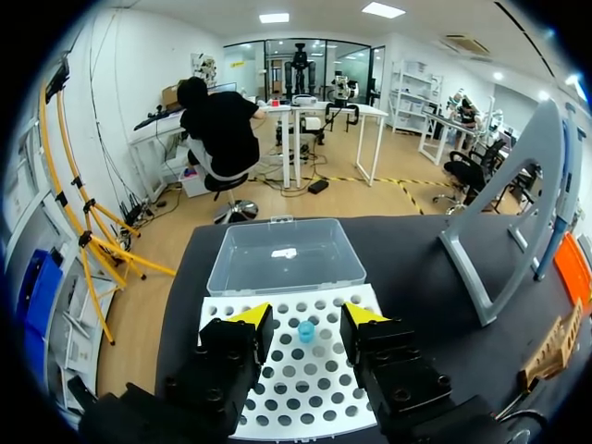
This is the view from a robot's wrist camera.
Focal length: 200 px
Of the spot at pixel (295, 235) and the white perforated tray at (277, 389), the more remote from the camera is the spot at pixel (295, 235).
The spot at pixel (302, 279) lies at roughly 20.8 cm from the camera.
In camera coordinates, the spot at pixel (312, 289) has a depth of 14.1 cm.
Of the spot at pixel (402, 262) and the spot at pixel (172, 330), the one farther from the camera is the spot at pixel (402, 262).
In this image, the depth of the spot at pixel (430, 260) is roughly 23.8 cm.
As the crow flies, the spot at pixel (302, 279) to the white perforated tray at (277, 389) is 12.7 cm.
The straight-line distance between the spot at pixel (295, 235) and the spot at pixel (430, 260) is 19.4 cm.
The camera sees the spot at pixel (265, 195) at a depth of 169.3 cm.
